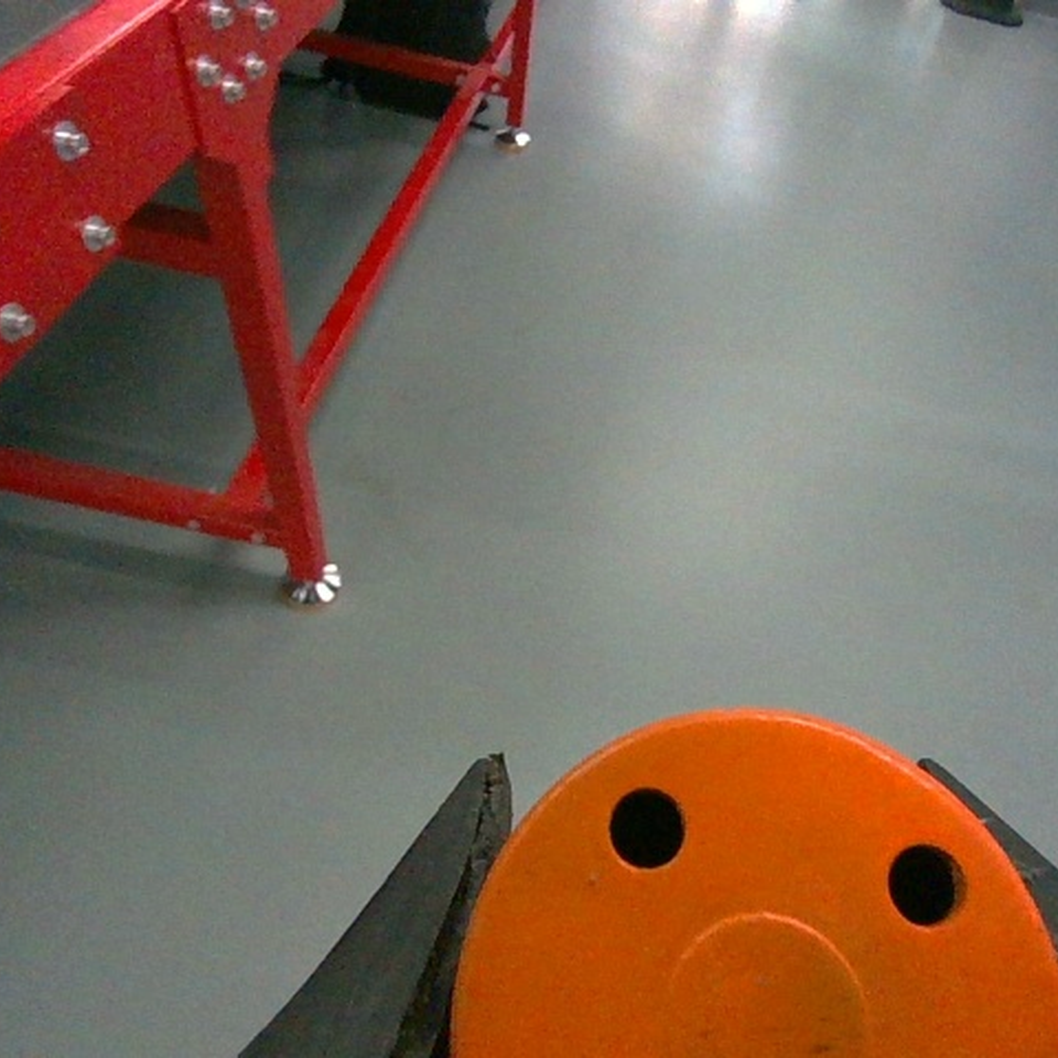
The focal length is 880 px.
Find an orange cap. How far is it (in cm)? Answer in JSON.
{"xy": [765, 913], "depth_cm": 6.6}
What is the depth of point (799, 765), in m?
0.069
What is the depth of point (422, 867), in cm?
7.7
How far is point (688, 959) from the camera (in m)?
0.066
